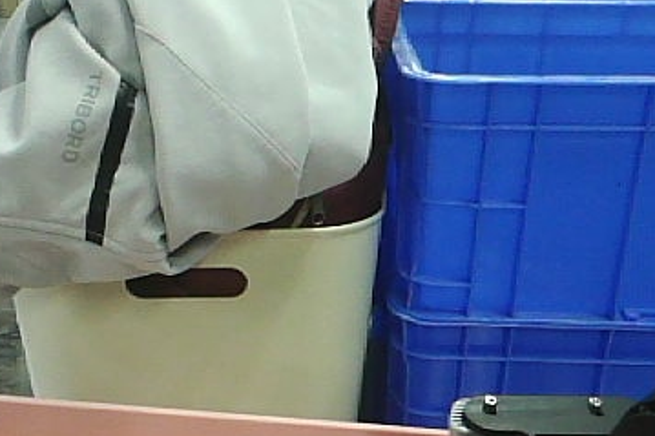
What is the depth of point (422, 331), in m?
0.60
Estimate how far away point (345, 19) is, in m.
0.52
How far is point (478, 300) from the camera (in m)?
0.59
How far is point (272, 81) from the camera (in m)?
0.46
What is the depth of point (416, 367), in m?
0.62
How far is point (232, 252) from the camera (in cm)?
56.2
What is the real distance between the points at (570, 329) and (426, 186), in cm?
13.7
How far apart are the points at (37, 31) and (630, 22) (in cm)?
55.2
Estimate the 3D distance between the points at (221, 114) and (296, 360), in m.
0.20
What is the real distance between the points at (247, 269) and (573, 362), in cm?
23.2
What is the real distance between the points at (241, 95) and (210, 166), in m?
0.04
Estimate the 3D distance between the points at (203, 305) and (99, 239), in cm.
13.1
